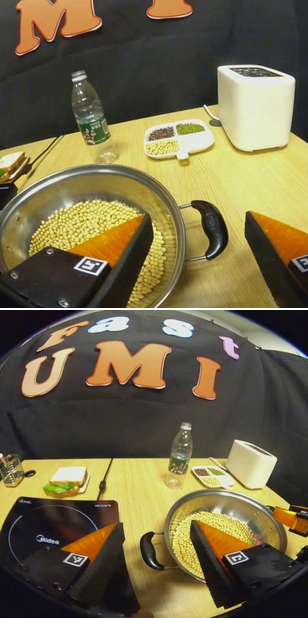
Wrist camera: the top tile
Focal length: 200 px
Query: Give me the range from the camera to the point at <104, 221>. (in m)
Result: approx. 0.268 m
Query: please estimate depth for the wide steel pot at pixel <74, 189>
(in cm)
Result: approx. 30.6 cm
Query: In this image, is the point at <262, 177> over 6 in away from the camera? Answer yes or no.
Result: yes
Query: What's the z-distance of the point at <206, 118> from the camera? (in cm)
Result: approx. 54.4 cm
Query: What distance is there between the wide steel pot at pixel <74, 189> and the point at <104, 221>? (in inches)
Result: approx. 3.3 in
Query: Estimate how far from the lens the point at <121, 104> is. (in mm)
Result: approx. 698 mm
